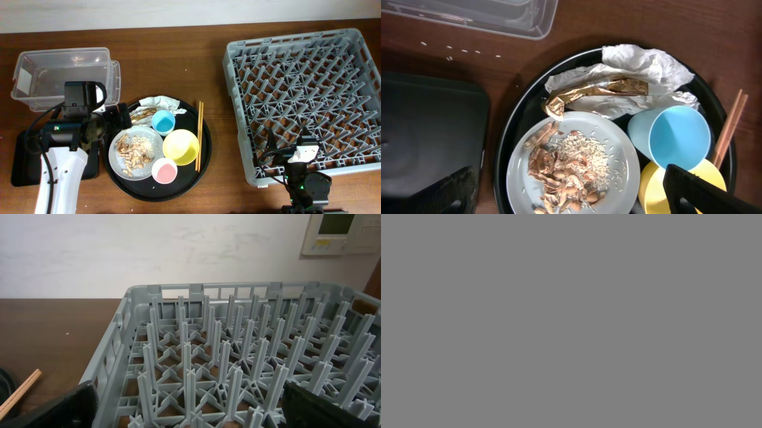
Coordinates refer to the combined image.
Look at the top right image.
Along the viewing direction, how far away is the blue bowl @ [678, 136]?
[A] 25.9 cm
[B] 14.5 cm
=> A
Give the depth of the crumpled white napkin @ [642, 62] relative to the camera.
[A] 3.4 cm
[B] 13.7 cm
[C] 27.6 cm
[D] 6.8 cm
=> C
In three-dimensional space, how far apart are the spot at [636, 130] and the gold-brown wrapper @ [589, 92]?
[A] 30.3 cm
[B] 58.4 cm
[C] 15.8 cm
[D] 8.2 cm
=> D
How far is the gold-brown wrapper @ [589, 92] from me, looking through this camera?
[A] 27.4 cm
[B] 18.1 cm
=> A
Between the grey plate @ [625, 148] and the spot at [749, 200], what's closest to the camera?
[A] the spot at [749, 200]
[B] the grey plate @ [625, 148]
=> B
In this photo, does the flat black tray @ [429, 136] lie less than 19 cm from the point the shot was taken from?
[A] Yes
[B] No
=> B
